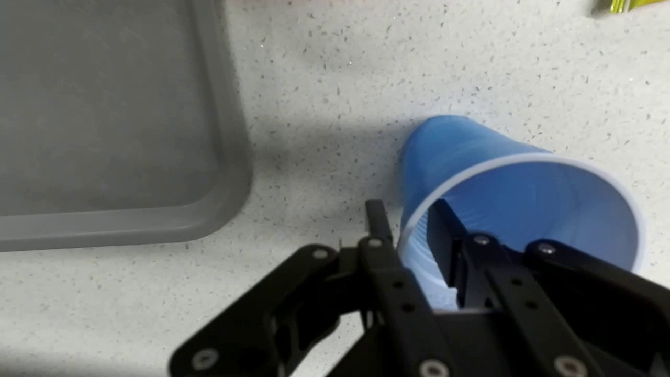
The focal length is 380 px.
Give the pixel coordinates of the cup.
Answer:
(450, 137)

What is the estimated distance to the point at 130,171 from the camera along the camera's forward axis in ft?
0.837

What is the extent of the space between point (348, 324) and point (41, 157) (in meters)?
0.251

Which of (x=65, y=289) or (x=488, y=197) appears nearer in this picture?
(x=488, y=197)

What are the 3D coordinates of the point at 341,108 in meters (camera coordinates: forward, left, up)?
(0.235, -0.002, 0.049)

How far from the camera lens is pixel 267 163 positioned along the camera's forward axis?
0.252 m

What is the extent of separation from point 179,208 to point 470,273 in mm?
212

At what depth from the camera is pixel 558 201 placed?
19.5 cm

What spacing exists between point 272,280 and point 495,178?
18.1 cm

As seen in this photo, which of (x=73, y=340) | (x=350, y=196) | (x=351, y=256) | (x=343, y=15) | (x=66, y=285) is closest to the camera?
(x=351, y=256)

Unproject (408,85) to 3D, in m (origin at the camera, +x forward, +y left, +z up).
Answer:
(0.228, -0.042, 0.062)

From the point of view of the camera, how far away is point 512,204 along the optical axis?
22.8 centimetres

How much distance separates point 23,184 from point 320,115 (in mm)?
209

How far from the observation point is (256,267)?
29.0 cm

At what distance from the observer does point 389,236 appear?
13.4 centimetres

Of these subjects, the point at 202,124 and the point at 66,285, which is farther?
the point at 66,285

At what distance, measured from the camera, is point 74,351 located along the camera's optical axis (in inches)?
13.15

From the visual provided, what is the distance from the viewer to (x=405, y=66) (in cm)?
22.4
